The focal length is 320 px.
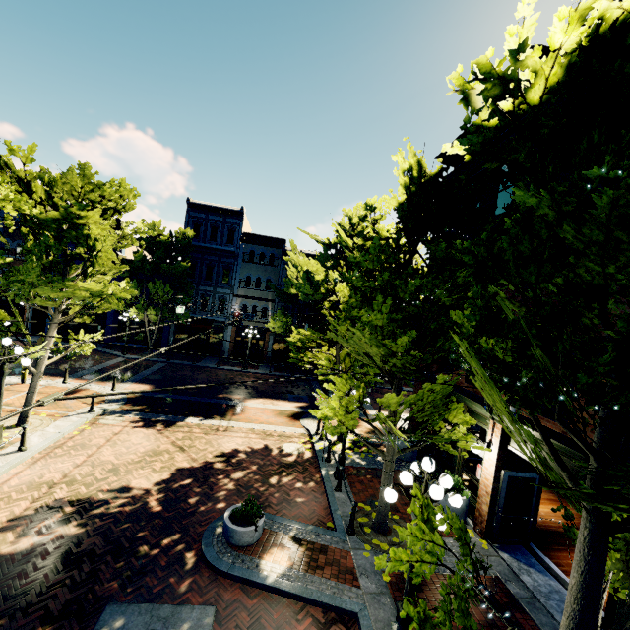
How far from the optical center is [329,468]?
12.3 m

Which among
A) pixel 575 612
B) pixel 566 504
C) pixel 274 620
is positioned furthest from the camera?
pixel 566 504

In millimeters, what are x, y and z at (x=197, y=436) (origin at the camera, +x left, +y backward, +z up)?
(5082, -13609, -5252)

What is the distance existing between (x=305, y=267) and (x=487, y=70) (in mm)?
22159

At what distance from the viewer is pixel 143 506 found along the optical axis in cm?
890

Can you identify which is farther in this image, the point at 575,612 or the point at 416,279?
the point at 416,279

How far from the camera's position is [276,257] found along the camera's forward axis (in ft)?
97.1

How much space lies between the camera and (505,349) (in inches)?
185

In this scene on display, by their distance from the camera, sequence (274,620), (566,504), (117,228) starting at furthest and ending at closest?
(117,228), (566,504), (274,620)

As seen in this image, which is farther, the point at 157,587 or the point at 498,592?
the point at 498,592

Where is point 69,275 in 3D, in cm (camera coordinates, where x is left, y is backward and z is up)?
(1001, -1284, 163)

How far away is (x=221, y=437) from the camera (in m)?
13.9

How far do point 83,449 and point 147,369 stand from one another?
39.8 ft

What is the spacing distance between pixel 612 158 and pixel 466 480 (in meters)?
12.8

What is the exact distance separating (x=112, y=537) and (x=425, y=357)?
8678 mm

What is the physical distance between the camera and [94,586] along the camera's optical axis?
6426 millimetres

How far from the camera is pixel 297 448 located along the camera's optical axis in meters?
13.8

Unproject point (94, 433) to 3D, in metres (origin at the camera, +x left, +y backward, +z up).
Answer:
(8.79, -12.59, -4.74)

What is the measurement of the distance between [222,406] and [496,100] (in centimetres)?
1785

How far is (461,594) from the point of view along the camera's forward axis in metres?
3.26

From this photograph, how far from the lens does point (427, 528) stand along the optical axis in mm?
3529

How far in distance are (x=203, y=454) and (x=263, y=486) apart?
3.04 metres

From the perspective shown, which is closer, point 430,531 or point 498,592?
point 430,531
